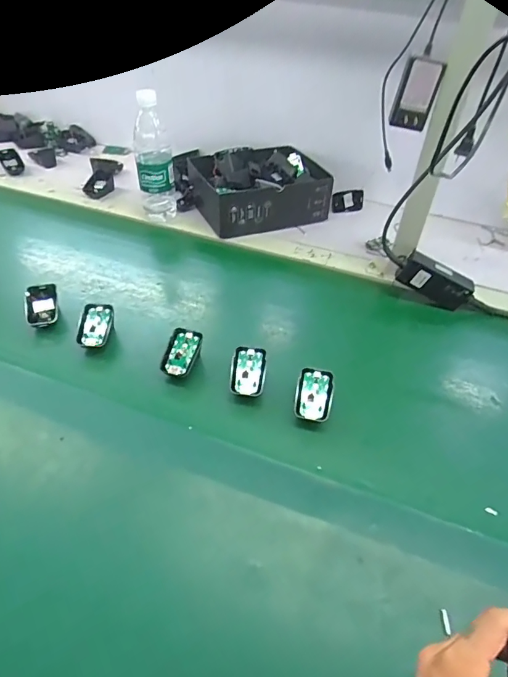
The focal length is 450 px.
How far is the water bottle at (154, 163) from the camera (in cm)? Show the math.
Opposite edges: (142, 89), (164, 221)
Real span ≈ 24.9 cm
Span in pixels = sqrt((164 - 142)^2 + (221 - 89)^2) = 134 px
Distance from the camera = focal length * real span / span in pixels = 450 * 24.9 / 134 = 83.6 cm
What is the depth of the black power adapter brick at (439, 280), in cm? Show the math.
Opposite edges: (405, 263), (467, 301)
Real span ≈ 11.8 cm
Span in pixels = sqrt((467 - 405)^2 + (301 - 263)^2) = 73 px
Distance from the camera = focal length * real span / span in pixels = 450 * 11.8 / 73 = 72.7 cm
